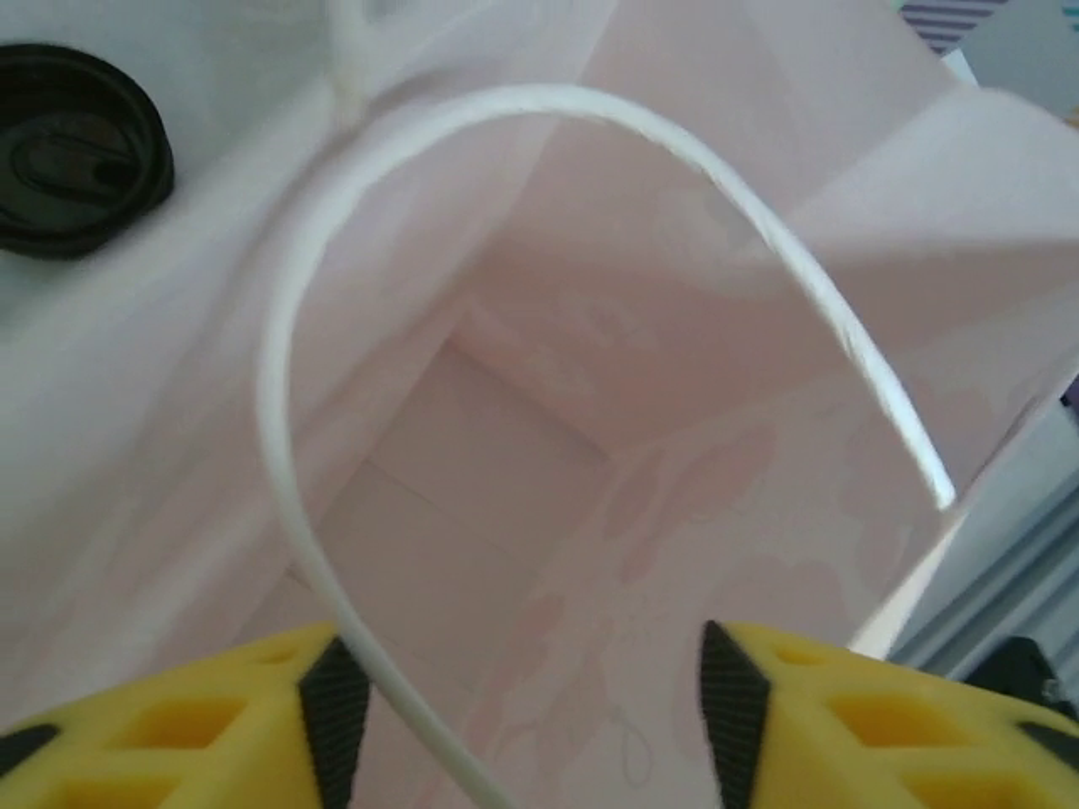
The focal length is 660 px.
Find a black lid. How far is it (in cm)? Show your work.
Location: (85, 144)
Opposite edges: (86, 54), (86, 251)
Span in pixels = 251 - 54 = 197 px
Real span ≈ 8.7 cm
Depth = focal length * real span / span in pixels = 660 * 8.7 / 197 = 29.1 cm
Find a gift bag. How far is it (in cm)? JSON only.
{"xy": [585, 437], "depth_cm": 35.1}
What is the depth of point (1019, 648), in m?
0.41
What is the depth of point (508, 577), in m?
0.33
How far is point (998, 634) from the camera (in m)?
0.42
